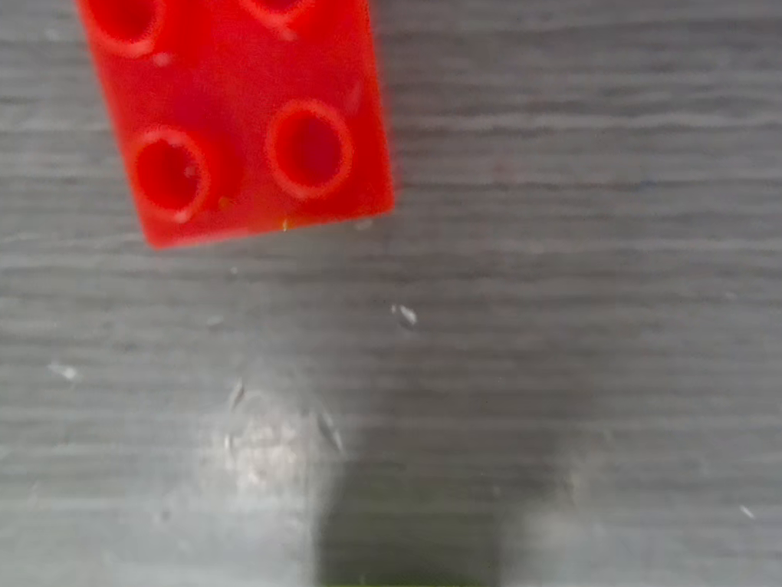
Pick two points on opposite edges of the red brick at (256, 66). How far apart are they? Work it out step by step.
Actual size ≈ 3.2 cm
Opposite edges: (104, 96), (374, 43)
Size in the image = √((374 - 104)² + (96 - 43)²) = 275 px
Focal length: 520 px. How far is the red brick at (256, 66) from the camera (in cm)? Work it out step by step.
Distance = focal length × actual size / size in the image = 520 × 3.2 / 275 = 6.1 cm
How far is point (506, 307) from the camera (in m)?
0.086
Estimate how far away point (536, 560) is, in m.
0.102
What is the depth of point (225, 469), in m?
0.098
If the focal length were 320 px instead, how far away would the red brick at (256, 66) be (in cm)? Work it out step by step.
Distance = focal length × actual size / size in the image = 320 × 3.2 / 275 = 3.7 cm
